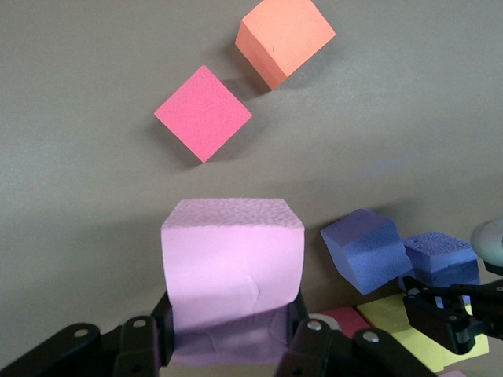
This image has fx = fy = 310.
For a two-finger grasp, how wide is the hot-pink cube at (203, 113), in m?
0.059 m
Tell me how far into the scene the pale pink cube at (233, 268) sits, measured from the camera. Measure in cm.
12.8 cm
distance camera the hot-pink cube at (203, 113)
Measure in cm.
26.1 cm
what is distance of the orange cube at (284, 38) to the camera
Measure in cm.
26.3 cm
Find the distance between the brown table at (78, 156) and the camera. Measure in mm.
305 mm
